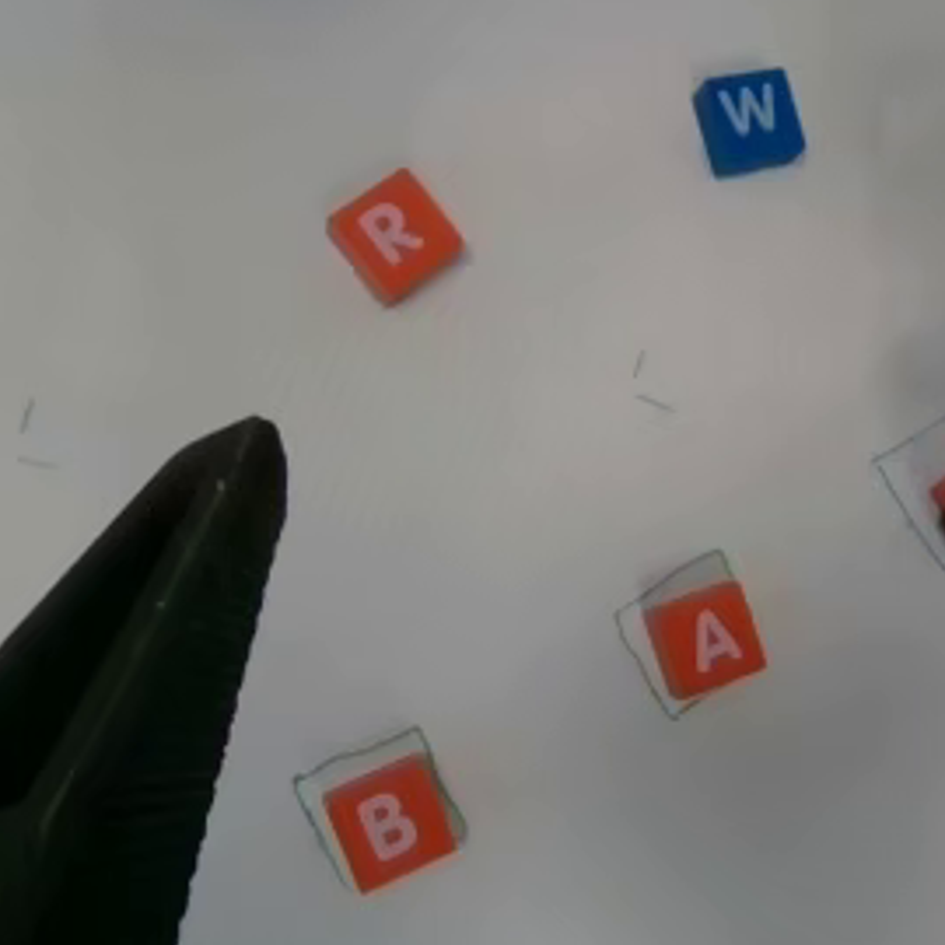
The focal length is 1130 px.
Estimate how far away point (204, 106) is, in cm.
34.4
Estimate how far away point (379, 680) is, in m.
0.340
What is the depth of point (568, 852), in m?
0.349
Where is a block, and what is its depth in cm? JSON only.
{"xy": [397, 236], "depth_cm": 33.9}
